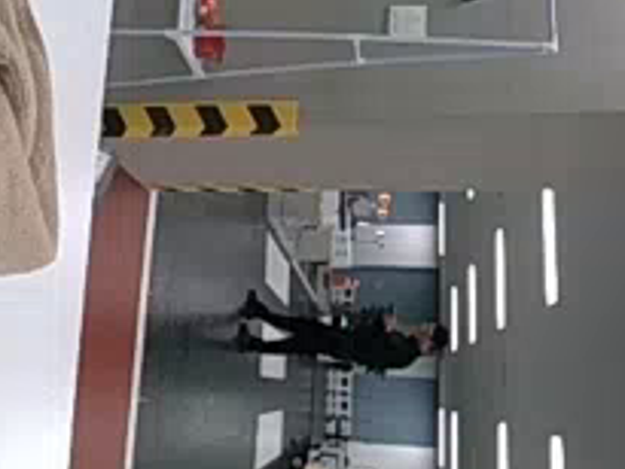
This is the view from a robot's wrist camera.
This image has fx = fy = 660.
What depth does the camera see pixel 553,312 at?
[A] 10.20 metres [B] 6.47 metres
[B] 6.47 metres
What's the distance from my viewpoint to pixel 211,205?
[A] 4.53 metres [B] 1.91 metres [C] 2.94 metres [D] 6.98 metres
[A] 4.53 metres
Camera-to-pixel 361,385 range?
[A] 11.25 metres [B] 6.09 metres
[A] 11.25 metres
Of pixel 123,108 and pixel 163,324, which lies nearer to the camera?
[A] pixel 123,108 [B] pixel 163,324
[A] pixel 123,108
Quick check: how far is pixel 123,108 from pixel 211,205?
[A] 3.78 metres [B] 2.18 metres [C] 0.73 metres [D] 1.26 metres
[B] 2.18 metres
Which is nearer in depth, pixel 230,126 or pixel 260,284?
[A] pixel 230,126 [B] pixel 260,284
[A] pixel 230,126
